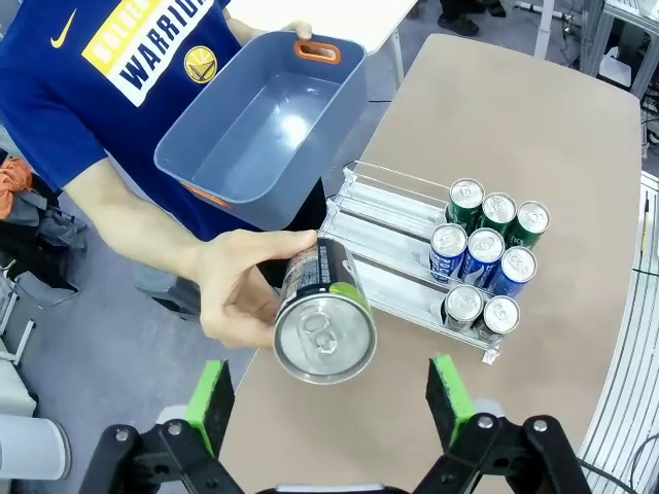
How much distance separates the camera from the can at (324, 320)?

Roughly 18.4 cm.

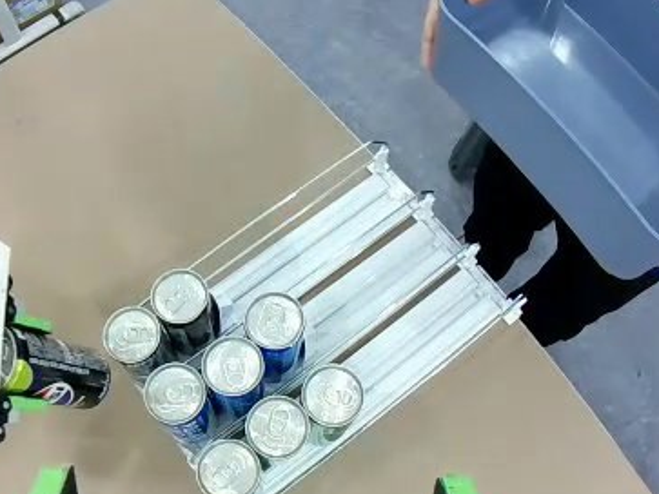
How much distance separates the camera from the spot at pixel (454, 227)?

Roughly 176.5 cm.

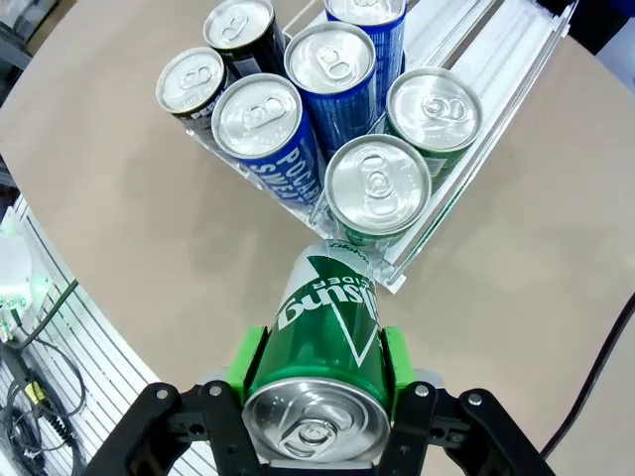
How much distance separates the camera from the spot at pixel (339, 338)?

Roughly 11.1 cm.

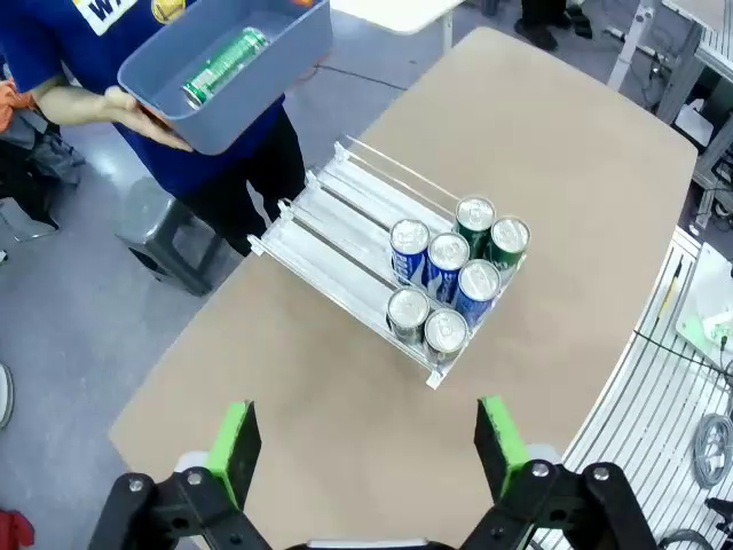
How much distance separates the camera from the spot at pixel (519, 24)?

Roughly 204.4 cm.

